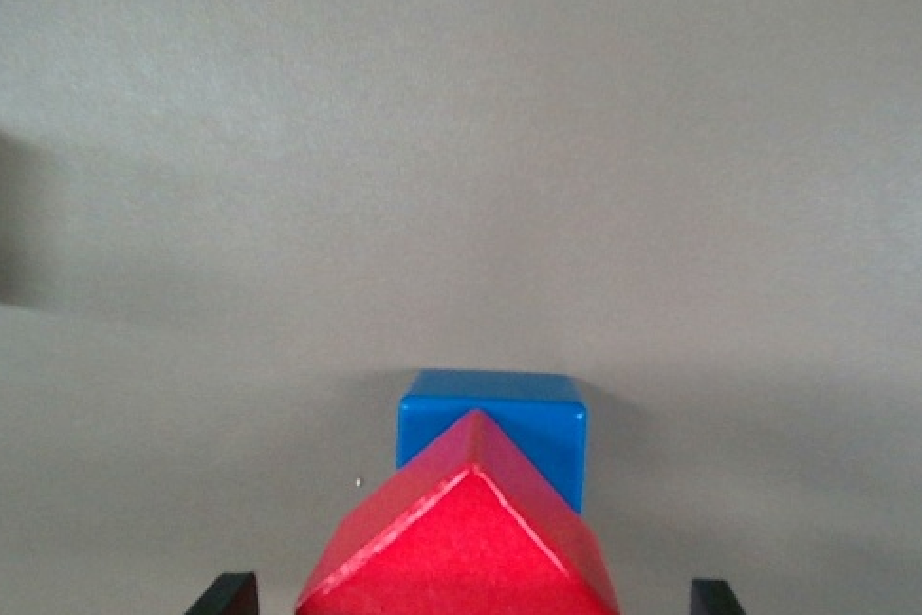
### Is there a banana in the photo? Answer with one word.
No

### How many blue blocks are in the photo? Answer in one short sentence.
There is one blue block.

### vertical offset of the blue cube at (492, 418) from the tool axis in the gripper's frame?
3.3 centimetres up

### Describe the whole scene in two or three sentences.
A red block with a pointed, roof-like top is at the bottom of the view, partly covering a blue block. They are seen against a plain grey surface, with dark gripper tips at the bottom edge on either side. A dark shadow falls on the surface at the left edge.

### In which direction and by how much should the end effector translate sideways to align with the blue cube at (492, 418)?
0.1 centimetres to the right

